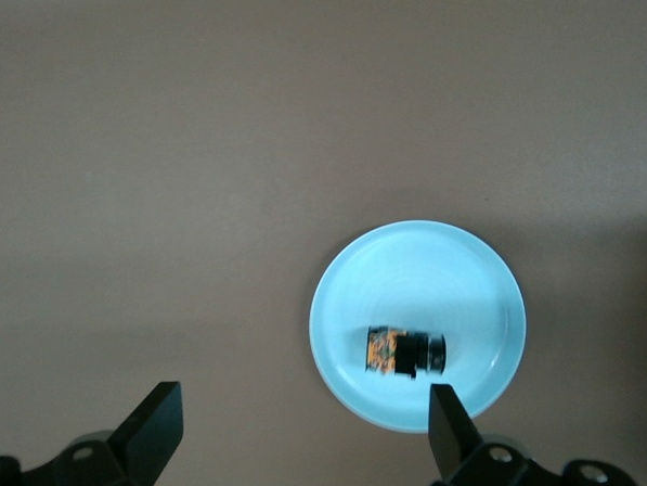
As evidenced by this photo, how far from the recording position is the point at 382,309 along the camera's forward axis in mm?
380

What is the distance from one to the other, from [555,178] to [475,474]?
0.336m

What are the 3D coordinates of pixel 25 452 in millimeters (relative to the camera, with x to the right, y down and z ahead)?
(-297, 209, 419)

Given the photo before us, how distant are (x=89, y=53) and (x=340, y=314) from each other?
0.335 meters

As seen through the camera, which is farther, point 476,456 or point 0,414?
point 0,414

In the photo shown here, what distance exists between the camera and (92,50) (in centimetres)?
39.2

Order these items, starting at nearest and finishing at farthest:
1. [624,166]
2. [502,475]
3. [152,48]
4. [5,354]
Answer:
[502,475], [624,166], [152,48], [5,354]

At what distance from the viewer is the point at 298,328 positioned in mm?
391

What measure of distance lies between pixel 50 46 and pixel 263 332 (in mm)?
333

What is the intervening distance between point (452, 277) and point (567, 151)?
0.148 m

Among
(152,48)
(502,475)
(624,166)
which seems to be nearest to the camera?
(502,475)

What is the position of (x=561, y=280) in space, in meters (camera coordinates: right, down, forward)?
(0.213, 0.033, 0.368)

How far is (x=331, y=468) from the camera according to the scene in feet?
1.295

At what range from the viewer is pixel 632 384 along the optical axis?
36.7 cm

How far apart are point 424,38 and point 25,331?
1.530 feet

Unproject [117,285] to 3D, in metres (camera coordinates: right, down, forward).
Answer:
(-0.197, 0.041, 0.403)

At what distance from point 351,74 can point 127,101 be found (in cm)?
20.9

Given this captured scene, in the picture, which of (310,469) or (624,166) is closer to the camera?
(624,166)

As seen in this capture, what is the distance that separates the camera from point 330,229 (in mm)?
383

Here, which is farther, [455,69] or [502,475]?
[455,69]

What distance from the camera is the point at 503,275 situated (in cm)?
35.7

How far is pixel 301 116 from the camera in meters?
0.380

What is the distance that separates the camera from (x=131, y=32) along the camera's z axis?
1.275 feet
